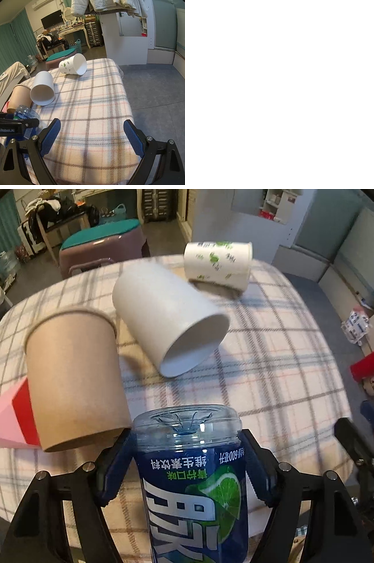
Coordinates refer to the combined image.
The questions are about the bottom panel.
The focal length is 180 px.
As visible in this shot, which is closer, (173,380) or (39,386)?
(39,386)

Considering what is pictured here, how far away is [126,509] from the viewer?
0.117 m

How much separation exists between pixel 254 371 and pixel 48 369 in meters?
0.179

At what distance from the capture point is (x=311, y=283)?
1144mm

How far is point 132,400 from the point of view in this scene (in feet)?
0.517

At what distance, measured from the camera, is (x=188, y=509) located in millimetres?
69

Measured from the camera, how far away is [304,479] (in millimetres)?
60

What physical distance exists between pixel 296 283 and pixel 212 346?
147.1 centimetres

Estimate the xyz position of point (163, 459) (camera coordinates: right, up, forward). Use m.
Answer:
(-0.011, -0.040, 0.079)

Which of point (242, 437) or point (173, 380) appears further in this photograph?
point (173, 380)

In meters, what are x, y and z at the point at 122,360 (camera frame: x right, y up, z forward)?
(-0.066, 0.016, 0.173)

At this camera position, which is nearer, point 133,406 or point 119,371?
point 119,371

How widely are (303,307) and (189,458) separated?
0.920 ft

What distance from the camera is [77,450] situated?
5.30 inches

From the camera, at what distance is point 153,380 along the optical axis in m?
0.166

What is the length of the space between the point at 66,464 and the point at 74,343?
4.75 inches

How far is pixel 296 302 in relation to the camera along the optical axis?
0.745 feet
